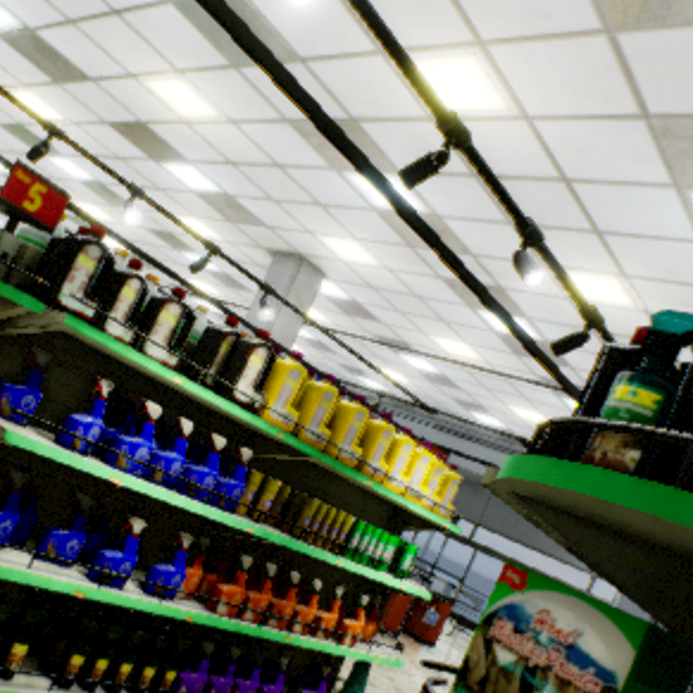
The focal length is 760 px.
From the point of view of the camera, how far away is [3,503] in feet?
11.5

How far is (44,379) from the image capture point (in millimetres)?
3913

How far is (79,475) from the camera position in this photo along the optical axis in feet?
13.8

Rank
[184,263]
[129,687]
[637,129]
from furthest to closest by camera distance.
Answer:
[184,263] > [637,129] > [129,687]

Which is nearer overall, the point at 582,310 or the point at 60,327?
the point at 60,327

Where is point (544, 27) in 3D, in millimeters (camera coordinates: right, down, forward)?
(1206, -2035, 5284)

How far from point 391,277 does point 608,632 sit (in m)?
10.3

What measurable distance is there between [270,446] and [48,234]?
199 cm

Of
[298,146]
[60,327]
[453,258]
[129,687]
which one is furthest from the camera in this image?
[298,146]

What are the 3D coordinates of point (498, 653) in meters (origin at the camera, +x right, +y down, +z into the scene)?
(0.27, 0.58, 1.47)

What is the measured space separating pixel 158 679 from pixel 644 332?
3607mm

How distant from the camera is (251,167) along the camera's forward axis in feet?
31.6

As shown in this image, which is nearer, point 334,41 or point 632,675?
point 632,675

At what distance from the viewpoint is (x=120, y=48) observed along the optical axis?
25.9 feet

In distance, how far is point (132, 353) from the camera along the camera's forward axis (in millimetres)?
3588

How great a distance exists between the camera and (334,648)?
17.9 ft

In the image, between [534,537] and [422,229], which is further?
[534,537]

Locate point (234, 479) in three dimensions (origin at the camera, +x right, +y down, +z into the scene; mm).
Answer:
(-694, 805, 4477)

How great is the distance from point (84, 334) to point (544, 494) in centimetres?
243

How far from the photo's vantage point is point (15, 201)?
3.54 m

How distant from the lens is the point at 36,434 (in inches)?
141

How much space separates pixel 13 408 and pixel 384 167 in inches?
223

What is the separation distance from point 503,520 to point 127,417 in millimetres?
20663
